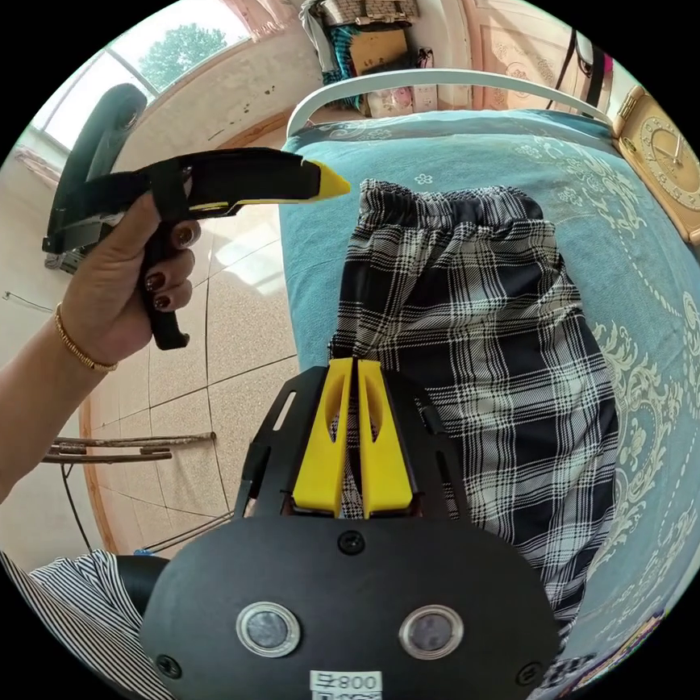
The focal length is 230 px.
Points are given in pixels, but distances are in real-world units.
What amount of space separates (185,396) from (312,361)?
3.318ft

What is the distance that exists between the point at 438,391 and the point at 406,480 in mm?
104

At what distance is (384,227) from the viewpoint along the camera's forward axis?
0.553 ft

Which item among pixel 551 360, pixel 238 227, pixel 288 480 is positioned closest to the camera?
pixel 288 480

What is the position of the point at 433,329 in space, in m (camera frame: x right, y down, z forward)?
(0.062, -0.016, 0.161)

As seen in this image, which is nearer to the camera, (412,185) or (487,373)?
(487,373)

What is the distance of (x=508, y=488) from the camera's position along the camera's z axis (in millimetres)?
126

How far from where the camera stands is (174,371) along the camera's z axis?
936mm

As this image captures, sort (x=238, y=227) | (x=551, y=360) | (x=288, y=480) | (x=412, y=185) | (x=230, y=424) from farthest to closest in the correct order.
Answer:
(x=238, y=227) > (x=230, y=424) > (x=412, y=185) > (x=551, y=360) > (x=288, y=480)

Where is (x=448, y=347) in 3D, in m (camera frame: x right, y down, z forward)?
(0.073, -0.003, 0.158)

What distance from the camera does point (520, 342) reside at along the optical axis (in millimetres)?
149

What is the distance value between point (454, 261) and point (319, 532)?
0.190 m

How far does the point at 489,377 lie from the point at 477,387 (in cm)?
1.3

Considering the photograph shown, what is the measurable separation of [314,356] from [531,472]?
0.208m

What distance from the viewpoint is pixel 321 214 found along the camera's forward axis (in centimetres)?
22.7

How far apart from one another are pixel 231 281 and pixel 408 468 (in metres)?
1.118

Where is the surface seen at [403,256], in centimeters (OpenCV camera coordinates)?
(4.1, -7.2, 16.5)

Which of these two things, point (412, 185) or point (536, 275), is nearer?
point (536, 275)

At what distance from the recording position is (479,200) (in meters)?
0.153

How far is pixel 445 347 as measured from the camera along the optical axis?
0.158 metres

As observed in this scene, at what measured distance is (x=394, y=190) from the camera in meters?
0.166

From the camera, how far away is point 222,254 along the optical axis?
1.032m

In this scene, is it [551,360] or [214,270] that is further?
[214,270]
